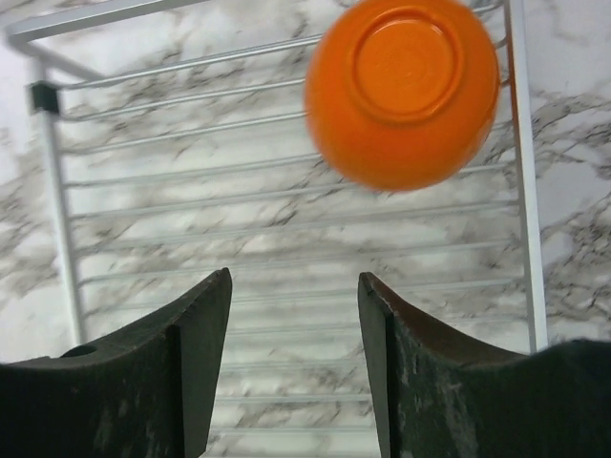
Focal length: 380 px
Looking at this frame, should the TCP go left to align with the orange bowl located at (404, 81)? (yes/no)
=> No
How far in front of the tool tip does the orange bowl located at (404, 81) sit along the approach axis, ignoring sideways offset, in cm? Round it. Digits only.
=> 9
